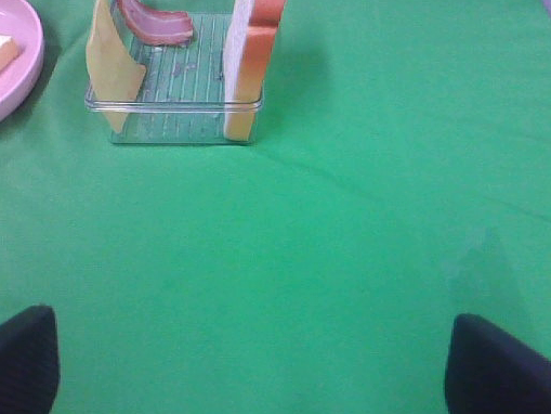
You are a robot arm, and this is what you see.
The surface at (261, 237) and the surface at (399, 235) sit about 3.9 inches from each other.
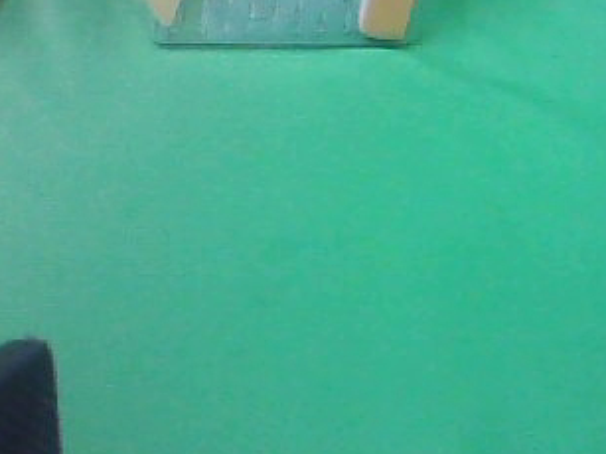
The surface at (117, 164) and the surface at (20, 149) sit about 1.6 inches from each other.
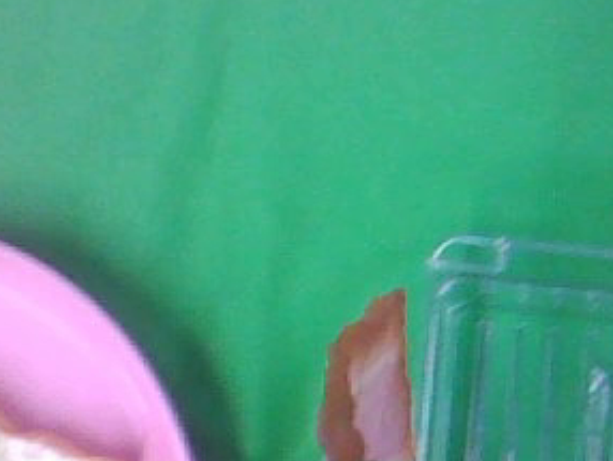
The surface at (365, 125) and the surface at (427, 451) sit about 4.3 inches from each other.
